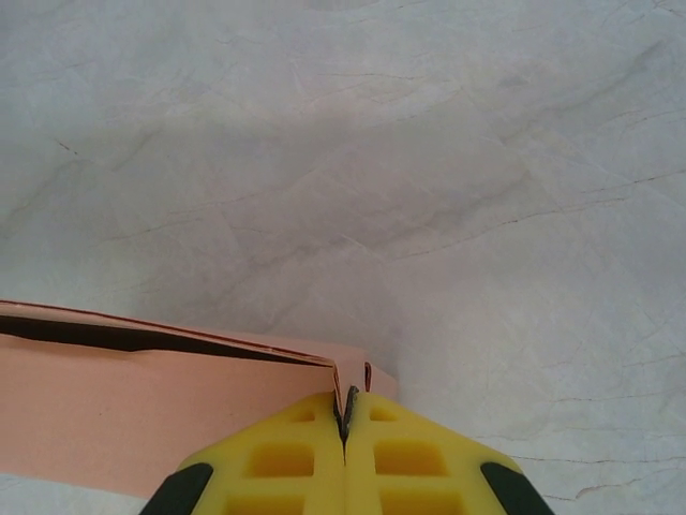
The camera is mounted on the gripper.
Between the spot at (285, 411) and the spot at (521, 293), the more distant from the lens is the spot at (521, 293).
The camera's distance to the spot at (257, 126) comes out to 248mm.
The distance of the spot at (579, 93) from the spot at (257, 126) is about 177mm.
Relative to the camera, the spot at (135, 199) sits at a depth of 254mm.
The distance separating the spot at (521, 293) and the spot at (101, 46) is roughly 305mm.
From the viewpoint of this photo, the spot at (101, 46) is 280mm away.
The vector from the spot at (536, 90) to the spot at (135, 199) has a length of 237mm.
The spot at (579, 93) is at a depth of 219mm.
